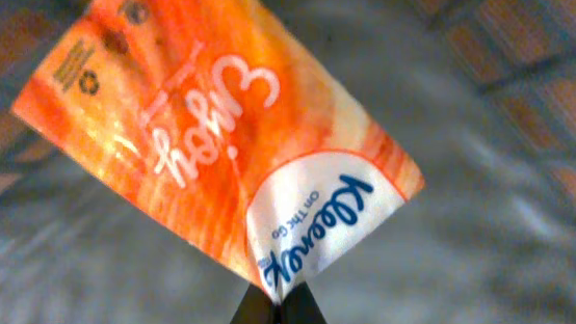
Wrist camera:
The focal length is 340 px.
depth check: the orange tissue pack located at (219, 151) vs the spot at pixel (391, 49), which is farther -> My answer is the spot at pixel (391, 49).
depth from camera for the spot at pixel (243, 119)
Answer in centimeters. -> I'd estimate 8.5 cm.
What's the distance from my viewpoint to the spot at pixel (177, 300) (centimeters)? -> It's roughly 16.6 cm from the lens.
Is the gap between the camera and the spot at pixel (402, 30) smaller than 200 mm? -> yes
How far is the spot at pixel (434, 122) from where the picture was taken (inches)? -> It's about 6.2 in away.
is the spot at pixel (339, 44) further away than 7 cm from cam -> yes
